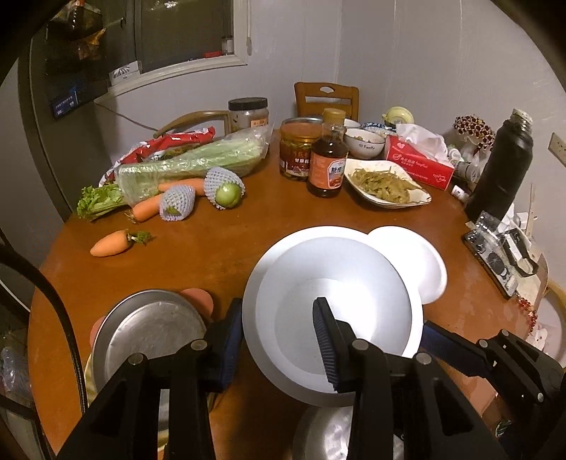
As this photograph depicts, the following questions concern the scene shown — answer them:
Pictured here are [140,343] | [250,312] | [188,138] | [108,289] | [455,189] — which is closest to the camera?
[250,312]

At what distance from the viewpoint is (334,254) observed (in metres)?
0.15

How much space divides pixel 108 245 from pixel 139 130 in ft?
3.69

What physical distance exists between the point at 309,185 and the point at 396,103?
0.93 metres

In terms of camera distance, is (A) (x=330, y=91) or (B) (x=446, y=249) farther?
(A) (x=330, y=91)

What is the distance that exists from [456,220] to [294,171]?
1.186 ft

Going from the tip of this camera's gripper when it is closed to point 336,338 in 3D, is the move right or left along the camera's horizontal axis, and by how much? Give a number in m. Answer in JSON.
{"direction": "right", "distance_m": 0.024}

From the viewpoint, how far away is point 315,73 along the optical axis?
1069 millimetres

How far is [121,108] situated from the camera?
30.98 inches

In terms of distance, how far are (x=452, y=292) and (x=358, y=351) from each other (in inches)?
10.84

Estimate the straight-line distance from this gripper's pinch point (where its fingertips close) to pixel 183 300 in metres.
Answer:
0.10

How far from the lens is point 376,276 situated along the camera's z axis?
5.58 inches

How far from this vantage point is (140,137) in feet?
3.18

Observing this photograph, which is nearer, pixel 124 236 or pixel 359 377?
pixel 359 377

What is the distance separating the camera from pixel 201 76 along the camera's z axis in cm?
87.8

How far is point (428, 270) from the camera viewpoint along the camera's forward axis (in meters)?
0.22

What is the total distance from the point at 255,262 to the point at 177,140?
0.30 meters

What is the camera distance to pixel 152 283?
0.801 feet

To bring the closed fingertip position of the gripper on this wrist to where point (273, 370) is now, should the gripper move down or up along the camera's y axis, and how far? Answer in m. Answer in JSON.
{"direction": "down", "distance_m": 0.028}

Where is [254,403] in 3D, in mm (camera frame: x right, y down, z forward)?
(-24, 143, 161)

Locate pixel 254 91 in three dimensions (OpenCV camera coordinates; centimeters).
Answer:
(-16.3, -94.6, 106.1)

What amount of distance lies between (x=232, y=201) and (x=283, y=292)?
22.3 cm

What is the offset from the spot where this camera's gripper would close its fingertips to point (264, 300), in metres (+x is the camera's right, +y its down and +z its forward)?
(-0.009, -0.004, -0.008)

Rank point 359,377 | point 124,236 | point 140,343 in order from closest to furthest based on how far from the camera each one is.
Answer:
point 359,377 → point 140,343 → point 124,236

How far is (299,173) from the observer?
39.4 centimetres

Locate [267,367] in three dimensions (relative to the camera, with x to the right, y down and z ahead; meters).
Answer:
(-0.007, 0.061, 0.099)

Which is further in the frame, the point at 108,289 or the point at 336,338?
the point at 108,289
